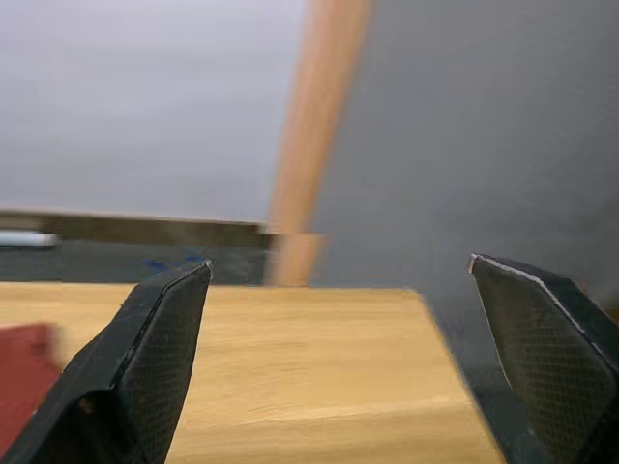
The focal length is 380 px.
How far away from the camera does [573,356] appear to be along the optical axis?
0.214ft

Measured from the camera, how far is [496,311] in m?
0.093

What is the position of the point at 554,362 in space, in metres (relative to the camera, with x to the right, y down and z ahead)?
(0.046, 0.025, 0.070)

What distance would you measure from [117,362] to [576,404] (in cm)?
7.8

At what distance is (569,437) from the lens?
0.067 meters

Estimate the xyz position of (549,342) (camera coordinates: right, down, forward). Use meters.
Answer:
(0.046, 0.021, 0.071)

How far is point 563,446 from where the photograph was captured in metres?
0.069

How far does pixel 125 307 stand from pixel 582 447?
3.34 inches

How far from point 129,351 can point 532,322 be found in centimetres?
7.7

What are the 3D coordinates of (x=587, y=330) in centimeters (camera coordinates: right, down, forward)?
(4.8, 1.7, 6.4)

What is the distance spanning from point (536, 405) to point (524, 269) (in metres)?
0.028

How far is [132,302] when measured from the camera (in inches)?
2.85

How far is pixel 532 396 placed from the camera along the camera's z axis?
77 millimetres

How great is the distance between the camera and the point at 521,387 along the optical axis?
81 millimetres

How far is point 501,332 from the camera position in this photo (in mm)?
90

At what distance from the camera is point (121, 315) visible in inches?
2.73
